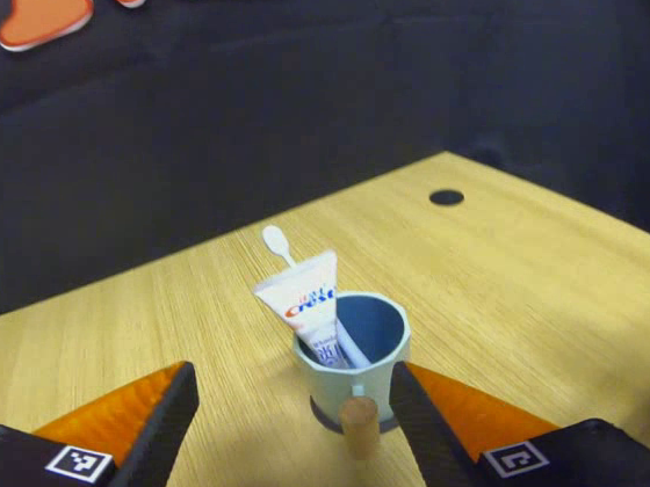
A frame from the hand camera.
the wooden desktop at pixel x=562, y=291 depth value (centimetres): 29
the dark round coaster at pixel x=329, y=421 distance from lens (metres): 0.22
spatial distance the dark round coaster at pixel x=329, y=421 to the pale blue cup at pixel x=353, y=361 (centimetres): 8
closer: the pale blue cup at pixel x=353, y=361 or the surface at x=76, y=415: surface at x=76, y=415
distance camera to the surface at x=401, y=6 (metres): 0.43
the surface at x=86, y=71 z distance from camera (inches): 12
